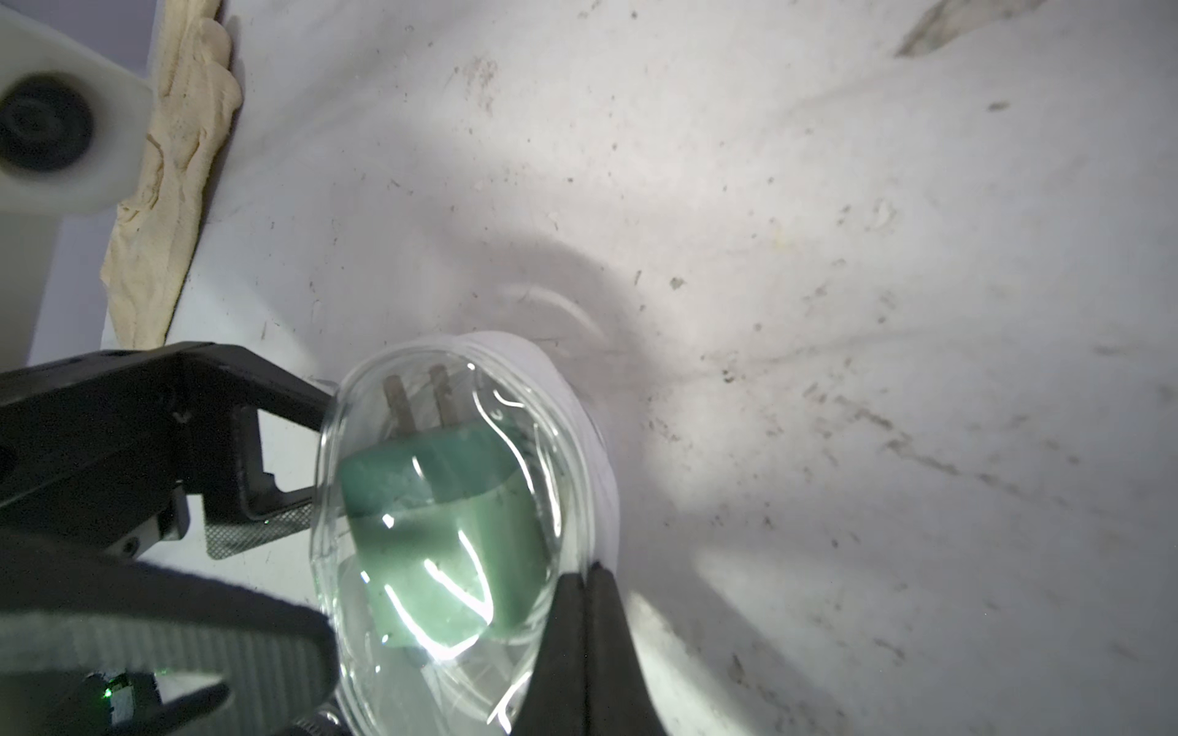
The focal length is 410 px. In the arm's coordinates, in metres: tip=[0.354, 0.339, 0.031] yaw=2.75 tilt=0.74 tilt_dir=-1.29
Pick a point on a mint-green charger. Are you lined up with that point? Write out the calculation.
Mint-green charger: at (446, 523)
Where the gripper would land if lowered straight down: (613, 571)
Offset right in the image: about -0.027 m
Offset up in the image: about 0.015 m
Image right, in the arm's axes = (cos(yaw), sin(yaw)) = (cos(2.75), sin(2.75)) = (-0.924, 0.382)
Image up, in the arm's axes = (-sin(yaw), cos(yaw)) = (-0.382, -0.924)
Move = offset right * image right + offset up * image up = -0.027 * (-0.924, 0.382) + 0.015 * (-0.382, -0.924) = (0.019, -0.024) m
New position = tip + move = (0.354, 0.339) + (0.019, -0.024) = (0.373, 0.315) m
Length of the move = sqrt(0.019^2 + (-0.024)^2) = 0.031 m
Lined up (within 0.02 m)? 0.031 >= 0.02, so no
